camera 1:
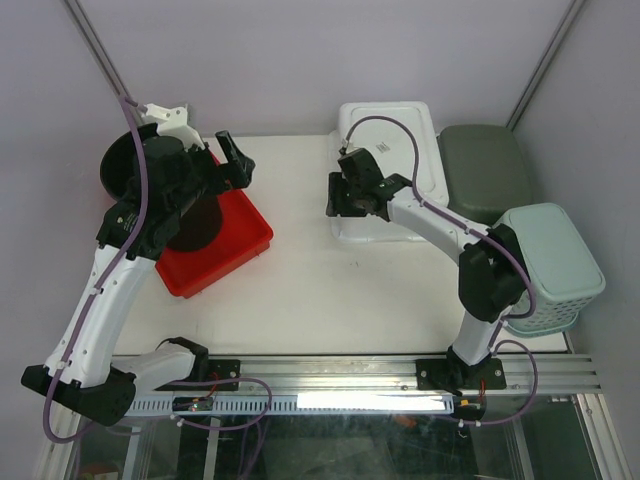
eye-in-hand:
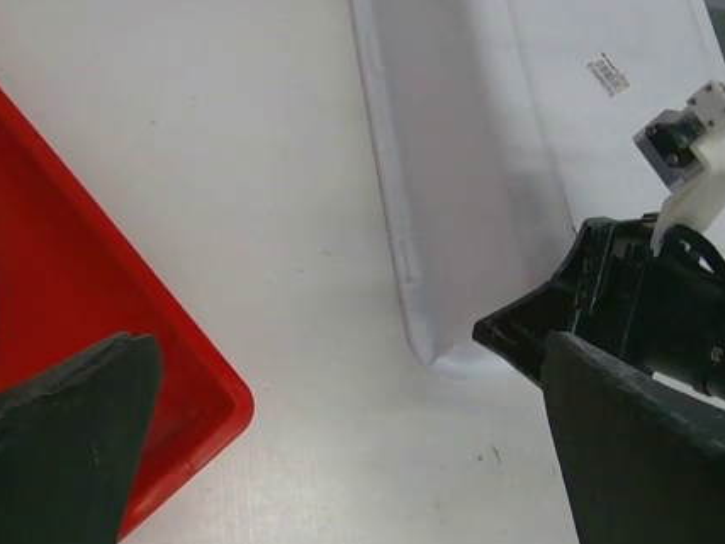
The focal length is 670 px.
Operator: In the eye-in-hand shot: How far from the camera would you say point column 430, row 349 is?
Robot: 0.551 meters
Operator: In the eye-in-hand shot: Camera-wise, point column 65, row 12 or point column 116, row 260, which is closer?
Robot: point column 116, row 260
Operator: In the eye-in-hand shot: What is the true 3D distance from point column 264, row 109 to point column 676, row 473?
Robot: 0.527 meters
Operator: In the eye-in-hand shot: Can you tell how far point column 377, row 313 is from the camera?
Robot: 0.553 meters
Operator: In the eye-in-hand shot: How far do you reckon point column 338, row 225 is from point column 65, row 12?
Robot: 0.283 meters
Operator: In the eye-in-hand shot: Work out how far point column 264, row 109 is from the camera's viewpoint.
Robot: 0.571 meters
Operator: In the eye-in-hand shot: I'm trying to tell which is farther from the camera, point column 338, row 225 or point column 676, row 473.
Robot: point column 338, row 225
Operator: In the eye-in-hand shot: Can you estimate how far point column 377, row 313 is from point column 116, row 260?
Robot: 0.222 meters
